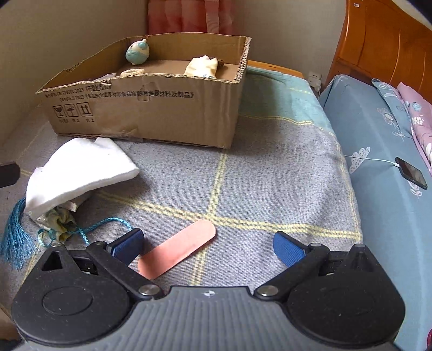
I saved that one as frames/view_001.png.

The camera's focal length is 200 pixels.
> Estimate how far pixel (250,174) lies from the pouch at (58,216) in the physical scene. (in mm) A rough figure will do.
The pouch at (58,216) and pixel (250,174) are 179 millimetres apart.
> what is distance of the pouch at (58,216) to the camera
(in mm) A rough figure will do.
Along the camera's viewing axis, the pouch at (58,216) is 131 millimetres out.
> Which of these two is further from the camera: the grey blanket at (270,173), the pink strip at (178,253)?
Of the grey blanket at (270,173) and the pink strip at (178,253), the more remote from the camera is the grey blanket.
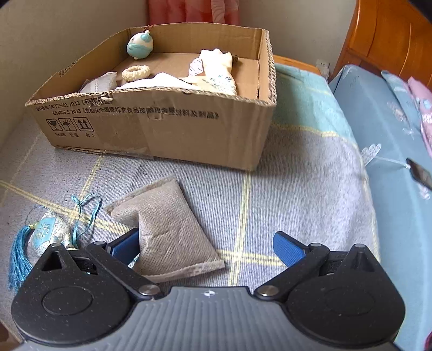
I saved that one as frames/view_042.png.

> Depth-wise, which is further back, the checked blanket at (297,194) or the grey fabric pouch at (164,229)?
For the checked blanket at (297,194) versus the grey fabric pouch at (164,229), the deeper object is the checked blanket.
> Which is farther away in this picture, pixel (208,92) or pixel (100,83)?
Given pixel (208,92) and pixel (100,83), the farther one from the lens is pixel (100,83).
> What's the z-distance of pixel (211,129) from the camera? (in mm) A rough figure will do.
From the lens, pixel (211,129) is about 142 millimetres away.
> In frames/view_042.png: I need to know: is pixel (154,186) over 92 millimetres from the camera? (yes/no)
Yes.
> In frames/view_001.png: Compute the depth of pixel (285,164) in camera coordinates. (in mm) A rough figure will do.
The distance from the camera to pixel (285,164) is 197 millimetres.
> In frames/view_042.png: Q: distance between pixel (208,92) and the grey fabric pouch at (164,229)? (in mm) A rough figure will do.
The distance of pixel (208,92) from the grey fabric pouch at (164,229) is about 92 millimetres.
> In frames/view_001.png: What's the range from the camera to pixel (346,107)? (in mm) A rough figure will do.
Pixel (346,107) has a depth from the camera of 672 millimetres.
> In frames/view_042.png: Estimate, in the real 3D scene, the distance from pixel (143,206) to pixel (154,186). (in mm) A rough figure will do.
In the real scene, pixel (143,206) and pixel (154,186) are separated by 37 millimetres, point to point.
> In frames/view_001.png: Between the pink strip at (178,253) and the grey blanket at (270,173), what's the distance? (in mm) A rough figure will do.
The pink strip at (178,253) and the grey blanket at (270,173) sit about 114 millimetres from each other.
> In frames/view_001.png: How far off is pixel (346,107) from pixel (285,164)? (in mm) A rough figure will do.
The distance of pixel (285,164) from pixel (346,107) is about 767 millimetres.
